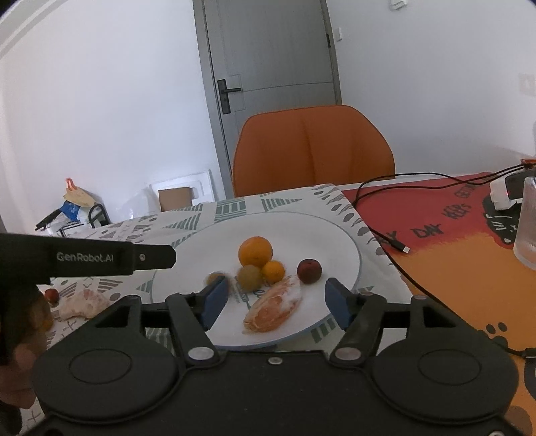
Operator: Can you tell me whether the white plate or the red fruit located at (310,270) is closer to the camera?
Robot: The red fruit.
Operator: I'd like to know the width of the red fruit located at (310,270).
Robot: About 2.5 cm.
Operator: Between the red fruit located at (310,270) and the white plate located at (296,236), how far is it?
Robot: About 6.5 cm.
Operator: What is the distance between the camera and the yellow-green fruit located at (250,276)?
Robot: About 24.0 cm.
